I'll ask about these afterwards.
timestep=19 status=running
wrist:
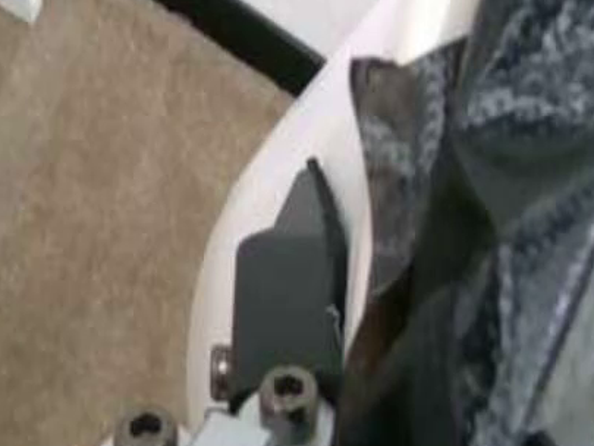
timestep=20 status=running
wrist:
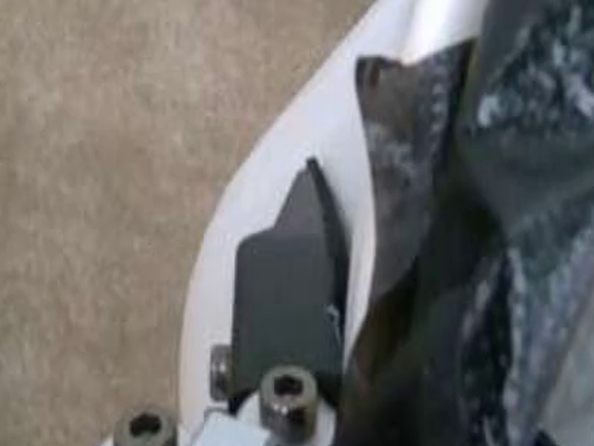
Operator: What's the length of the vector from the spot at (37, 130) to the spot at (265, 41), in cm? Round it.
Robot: 27 cm
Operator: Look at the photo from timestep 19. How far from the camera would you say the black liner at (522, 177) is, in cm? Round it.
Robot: 8 cm
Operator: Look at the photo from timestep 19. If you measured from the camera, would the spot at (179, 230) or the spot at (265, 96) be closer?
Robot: The spot at (179, 230)
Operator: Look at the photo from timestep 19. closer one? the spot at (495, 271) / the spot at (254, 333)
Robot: The spot at (495, 271)
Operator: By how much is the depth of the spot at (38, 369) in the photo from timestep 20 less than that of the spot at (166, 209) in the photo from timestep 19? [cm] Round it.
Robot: 15 cm
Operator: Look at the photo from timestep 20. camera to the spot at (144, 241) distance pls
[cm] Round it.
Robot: 60 cm
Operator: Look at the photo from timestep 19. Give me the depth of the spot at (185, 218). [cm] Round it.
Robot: 66 cm
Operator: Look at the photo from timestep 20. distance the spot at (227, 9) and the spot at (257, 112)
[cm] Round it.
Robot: 10 cm
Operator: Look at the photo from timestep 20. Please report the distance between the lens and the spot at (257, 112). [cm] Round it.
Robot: 72 cm
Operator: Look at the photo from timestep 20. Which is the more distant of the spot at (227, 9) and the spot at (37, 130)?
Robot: The spot at (227, 9)
